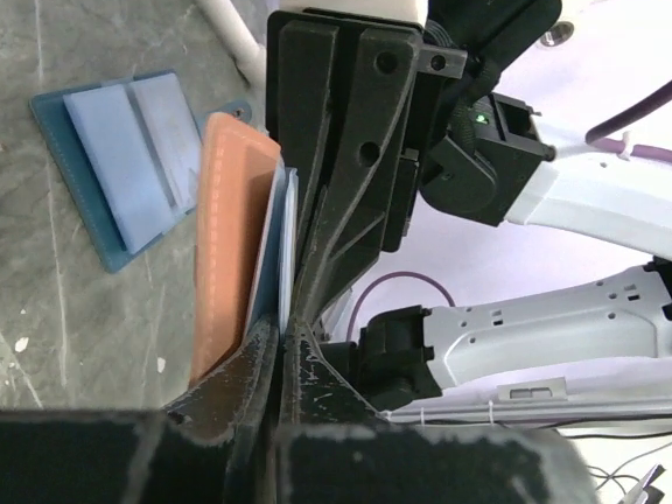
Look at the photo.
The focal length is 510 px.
**Question:** Camera distance of point (359,228)?
A: 83.6 centimetres
B: 11.2 centimetres
C: 21.9 centimetres
D: 42.8 centimetres
**Answer:** C: 21.9 centimetres

**Question:** Which is the far one, point (371,390) or point (26,256)?
A: point (371,390)
B: point (26,256)
**Answer:** A: point (371,390)

**Question:** Estimate the camera's range to point (480,261).
A: 74.6 centimetres
B: 13.8 centimetres
C: 24.2 centimetres
D: 42.5 centimetres
**Answer:** A: 74.6 centimetres

**Question:** please estimate depth for point (538,25)
A: 178.3 centimetres
B: 49.2 centimetres
C: 25.9 centimetres
D: 93.7 centimetres
**Answer:** C: 25.9 centimetres

